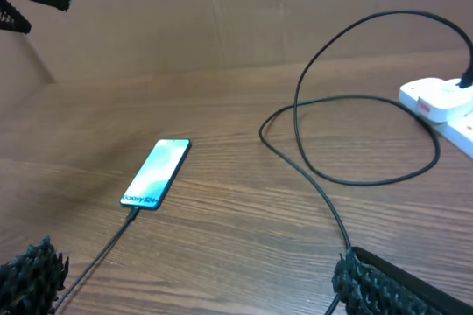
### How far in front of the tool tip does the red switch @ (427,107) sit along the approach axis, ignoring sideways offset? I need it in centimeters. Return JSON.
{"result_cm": 30.7}

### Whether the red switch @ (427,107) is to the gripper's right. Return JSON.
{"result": true}

